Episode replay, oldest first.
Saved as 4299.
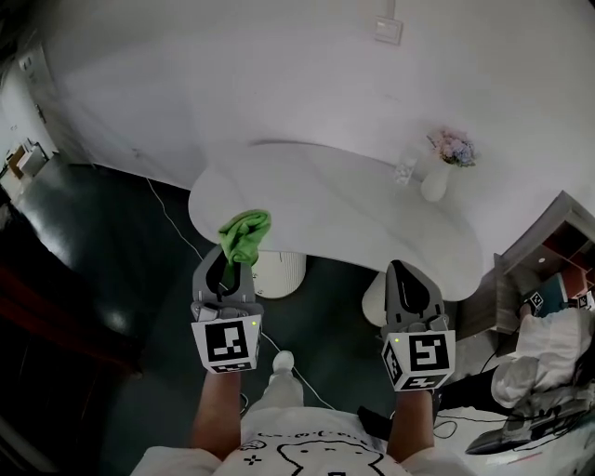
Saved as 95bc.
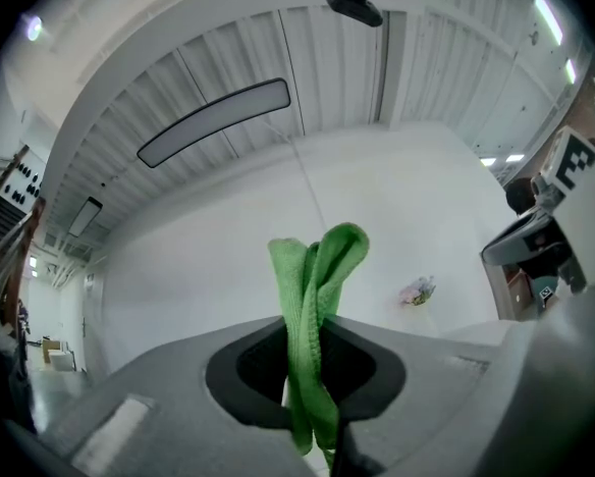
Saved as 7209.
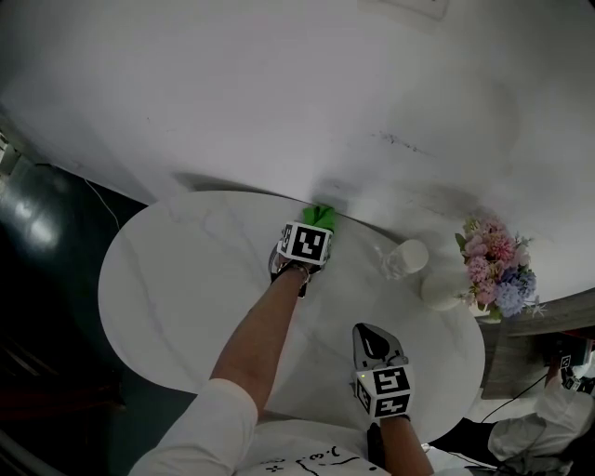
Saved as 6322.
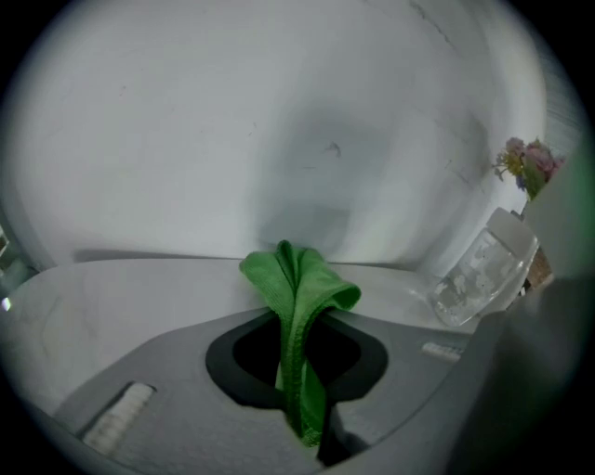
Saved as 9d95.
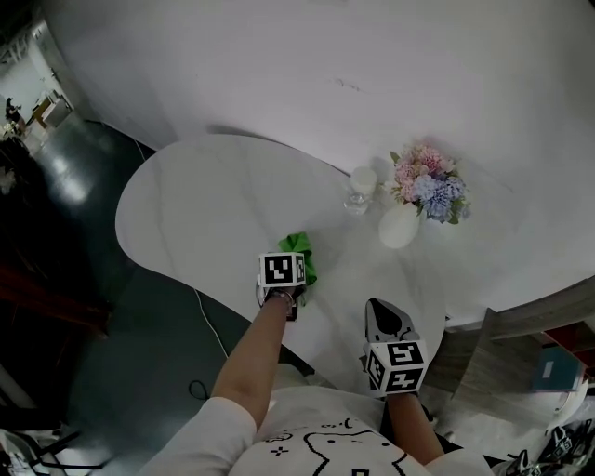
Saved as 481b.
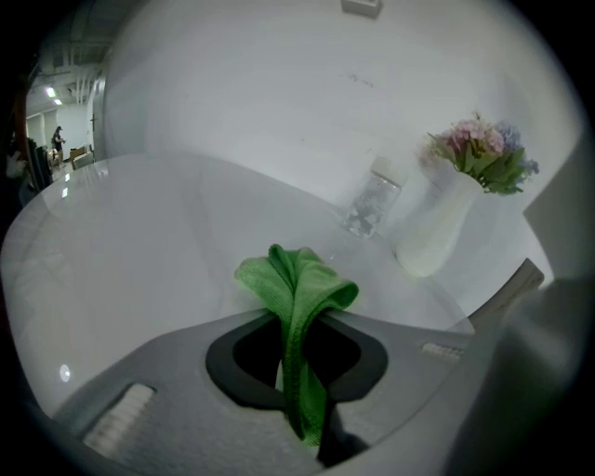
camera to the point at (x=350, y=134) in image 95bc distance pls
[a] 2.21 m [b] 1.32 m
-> [b]
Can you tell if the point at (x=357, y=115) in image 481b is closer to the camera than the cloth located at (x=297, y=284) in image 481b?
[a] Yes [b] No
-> [b]
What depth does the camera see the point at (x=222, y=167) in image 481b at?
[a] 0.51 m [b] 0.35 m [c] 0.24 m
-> [b]
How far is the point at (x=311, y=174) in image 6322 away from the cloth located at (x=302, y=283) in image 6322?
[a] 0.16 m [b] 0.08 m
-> [b]
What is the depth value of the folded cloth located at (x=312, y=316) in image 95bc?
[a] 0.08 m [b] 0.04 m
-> [a]
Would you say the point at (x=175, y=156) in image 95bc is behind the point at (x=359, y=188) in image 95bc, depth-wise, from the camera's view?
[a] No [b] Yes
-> [b]
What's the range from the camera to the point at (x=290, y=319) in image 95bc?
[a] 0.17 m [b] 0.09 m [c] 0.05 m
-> [b]
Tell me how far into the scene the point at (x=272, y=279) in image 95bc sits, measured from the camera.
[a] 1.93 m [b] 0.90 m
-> [b]
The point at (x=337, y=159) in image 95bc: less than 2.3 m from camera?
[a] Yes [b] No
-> [a]
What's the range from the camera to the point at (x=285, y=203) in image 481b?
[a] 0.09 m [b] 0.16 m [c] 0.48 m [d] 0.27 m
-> [d]
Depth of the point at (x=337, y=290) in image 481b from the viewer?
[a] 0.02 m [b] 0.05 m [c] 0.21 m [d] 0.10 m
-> [d]
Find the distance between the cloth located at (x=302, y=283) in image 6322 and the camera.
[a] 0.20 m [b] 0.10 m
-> [b]
